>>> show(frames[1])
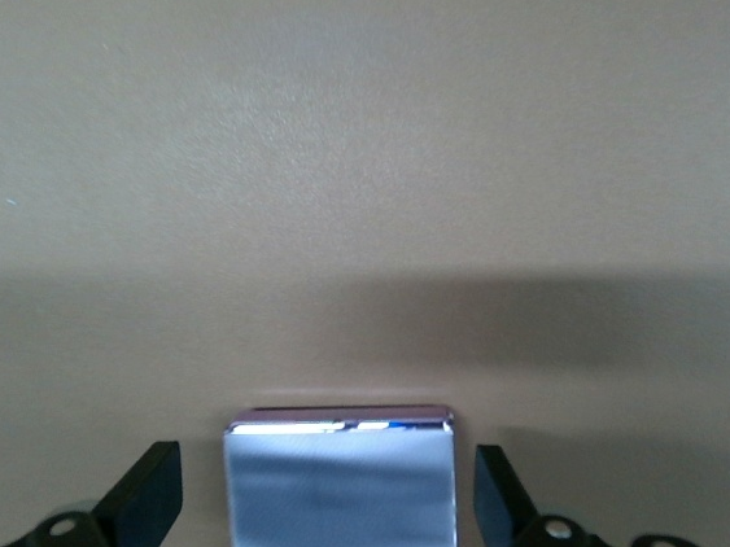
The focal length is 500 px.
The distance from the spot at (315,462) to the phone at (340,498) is 1.4 centimeters.
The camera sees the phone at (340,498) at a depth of 16.0 centimeters.
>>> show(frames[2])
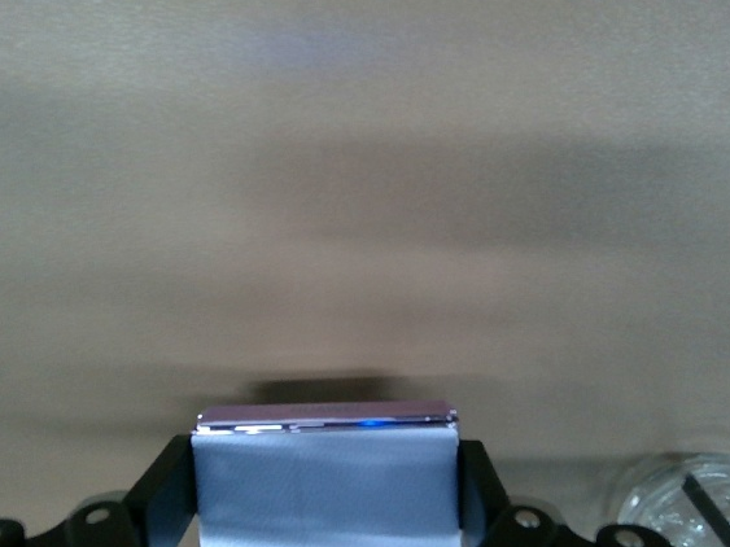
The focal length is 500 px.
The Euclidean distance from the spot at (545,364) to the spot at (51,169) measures 16.7 centimeters.
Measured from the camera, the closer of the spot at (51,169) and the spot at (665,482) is the spot at (51,169).
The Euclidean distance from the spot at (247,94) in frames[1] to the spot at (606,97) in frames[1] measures 11.5 centimeters.
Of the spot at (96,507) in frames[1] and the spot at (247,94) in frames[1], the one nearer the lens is the spot at (96,507) in frames[1].
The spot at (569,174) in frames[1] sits 15.8 centimeters from the camera.
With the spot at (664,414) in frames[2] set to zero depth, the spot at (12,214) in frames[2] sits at -2.4 centimeters.
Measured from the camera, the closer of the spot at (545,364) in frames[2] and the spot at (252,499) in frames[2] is the spot at (252,499) in frames[2].
